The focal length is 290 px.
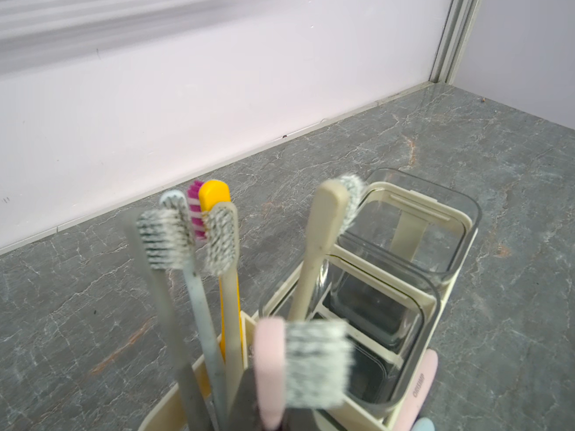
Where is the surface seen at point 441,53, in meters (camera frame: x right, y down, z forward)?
(0.309, -0.308, 0.633)

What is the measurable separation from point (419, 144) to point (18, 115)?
520 mm

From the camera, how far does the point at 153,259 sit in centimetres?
9.4

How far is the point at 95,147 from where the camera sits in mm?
355

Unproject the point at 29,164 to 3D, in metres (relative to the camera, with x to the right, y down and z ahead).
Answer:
(-0.304, -0.056, 0.322)

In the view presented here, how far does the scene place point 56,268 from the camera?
306 mm

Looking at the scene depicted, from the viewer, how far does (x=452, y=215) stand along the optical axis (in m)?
0.222

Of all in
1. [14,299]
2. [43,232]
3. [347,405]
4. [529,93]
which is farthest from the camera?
[529,93]

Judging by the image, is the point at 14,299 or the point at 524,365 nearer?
the point at 524,365

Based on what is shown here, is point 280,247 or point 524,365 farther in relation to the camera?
point 280,247

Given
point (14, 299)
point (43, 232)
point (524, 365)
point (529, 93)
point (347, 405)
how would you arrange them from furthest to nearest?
point (529, 93), point (43, 232), point (14, 299), point (524, 365), point (347, 405)

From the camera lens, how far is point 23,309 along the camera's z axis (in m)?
0.271

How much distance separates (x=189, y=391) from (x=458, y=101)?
0.627 meters

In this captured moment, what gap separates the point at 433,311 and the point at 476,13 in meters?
0.631

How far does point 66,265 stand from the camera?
30.8 cm

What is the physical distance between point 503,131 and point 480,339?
36.7 centimetres

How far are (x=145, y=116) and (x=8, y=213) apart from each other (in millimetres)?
200

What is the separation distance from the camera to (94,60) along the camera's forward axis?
314 mm

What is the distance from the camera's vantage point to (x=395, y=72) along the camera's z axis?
0.601m

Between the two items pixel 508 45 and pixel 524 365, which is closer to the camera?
pixel 524 365

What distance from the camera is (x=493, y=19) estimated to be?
563 mm

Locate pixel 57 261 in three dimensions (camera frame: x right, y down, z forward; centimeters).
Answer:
(-26.0, 4.9, 31.2)

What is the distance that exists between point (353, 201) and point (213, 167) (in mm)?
375
